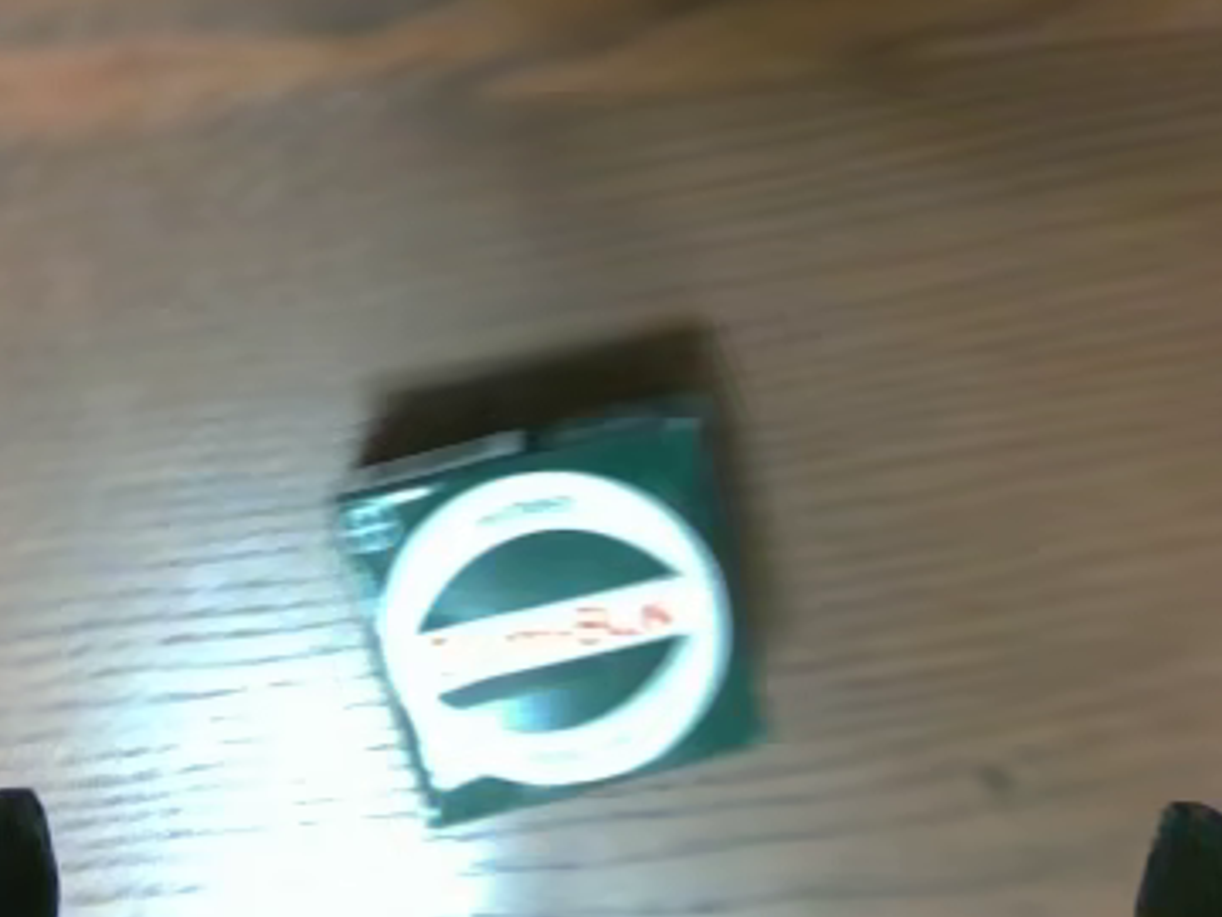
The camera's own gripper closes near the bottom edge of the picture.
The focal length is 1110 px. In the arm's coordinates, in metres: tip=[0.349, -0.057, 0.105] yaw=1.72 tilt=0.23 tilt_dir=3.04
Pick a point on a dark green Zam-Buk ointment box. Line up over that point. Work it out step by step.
Dark green Zam-Buk ointment box: pixel (531, 538)
Going straight down, the gripper lands at: (565, 585)
Offset right in the image: about -0.006 m
Offset up in the image: about 0.008 m
Image right, in the arm's axes = (cos(yaw), sin(yaw)) = (cos(1.72), sin(1.72)) = (-0.149, 0.989)
Image up, in the arm's axes = (-sin(yaw), cos(yaw)) = (-0.989, -0.149)
Move = offset right * image right + offset up * image up = -0.006 * (-0.149, 0.989) + 0.008 * (-0.989, -0.149) = (-0.007, -0.007) m
Target = tip + move = (0.349, -0.057) + (-0.007, -0.007) = (0.342, -0.064) m
Distance to move = sqrt((-0.007)^2 + (-0.007)^2) = 0.010 m
Already lined up (within 0.02 m)? 0.010 < 0.02, so yes
